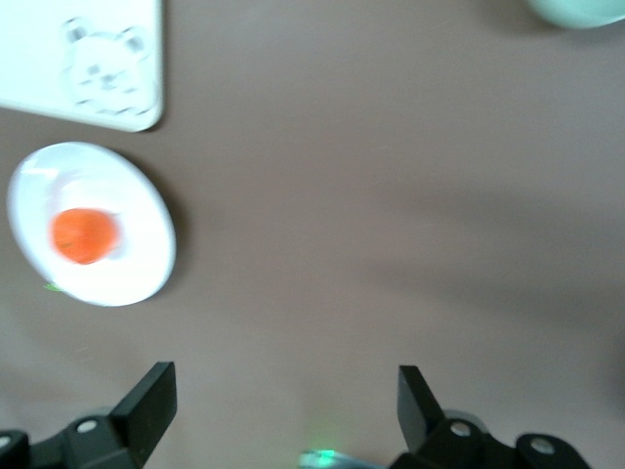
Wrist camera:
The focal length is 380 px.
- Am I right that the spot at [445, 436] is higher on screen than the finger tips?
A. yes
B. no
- B
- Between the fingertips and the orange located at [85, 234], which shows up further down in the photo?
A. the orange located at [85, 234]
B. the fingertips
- B
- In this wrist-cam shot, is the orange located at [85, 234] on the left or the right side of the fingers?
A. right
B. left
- B
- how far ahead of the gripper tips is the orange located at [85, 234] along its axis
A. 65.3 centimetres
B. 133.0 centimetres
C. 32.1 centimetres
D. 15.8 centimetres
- C
